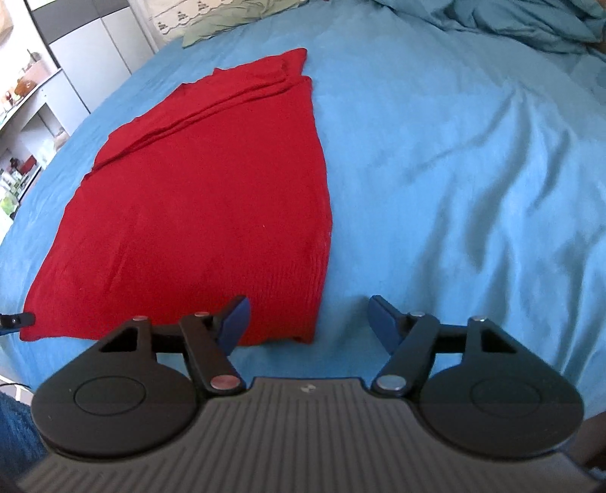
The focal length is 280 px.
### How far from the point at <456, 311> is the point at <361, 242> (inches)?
Somewhere around 2.9 inches.

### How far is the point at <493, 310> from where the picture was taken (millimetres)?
Roughly 129 millimetres from the viewpoint.

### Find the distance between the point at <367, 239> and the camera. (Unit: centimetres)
Its depth is about 17.5 centimetres.

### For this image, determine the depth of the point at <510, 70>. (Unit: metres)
0.275 metres, roughly.

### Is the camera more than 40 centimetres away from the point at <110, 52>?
Yes

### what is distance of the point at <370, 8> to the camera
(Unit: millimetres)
It's roughly 610 millimetres from the lens.

